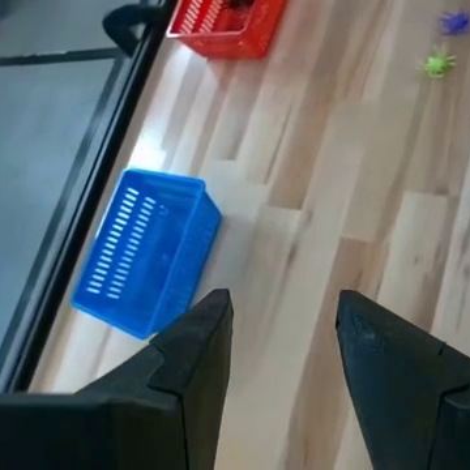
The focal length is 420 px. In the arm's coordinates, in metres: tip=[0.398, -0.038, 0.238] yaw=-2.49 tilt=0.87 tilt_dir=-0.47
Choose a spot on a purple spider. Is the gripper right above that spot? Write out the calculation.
Purple spider: pixel (454, 21)
Spot straight below the gripper: (421, 382)
Gap right in the picture ≈ 0.080 m
Gap up in the picture ≈ 0.309 m
Picture right, in the arm's axes = (cos(yaw), sin(yaw)) = (cos(-2.49), sin(-2.49)) = (-0.795, -0.606)
Picture up, in the arm's axes = (-sin(yaw), cos(yaw)) = (0.606, -0.795)
Move = gap right · picture right + gap up · picture up = 0.080 · (-0.795, -0.606) + 0.309 · (0.606, -0.795) = (0.124, -0.294) m
Goal = tip + move = (0.398, -0.038) + (0.124, -0.294) = (0.522, -0.332) m
Length of the move = √(0.124² + (-0.294)²) = 0.319 m
Lined up (within 0.02 m)? 0.319 ≥ 0.02, so no
